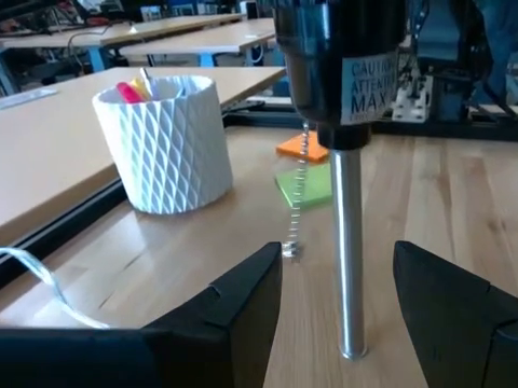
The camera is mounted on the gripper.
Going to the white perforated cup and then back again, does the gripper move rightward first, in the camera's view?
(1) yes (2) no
2
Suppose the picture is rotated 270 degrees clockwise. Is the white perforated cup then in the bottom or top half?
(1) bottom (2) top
1
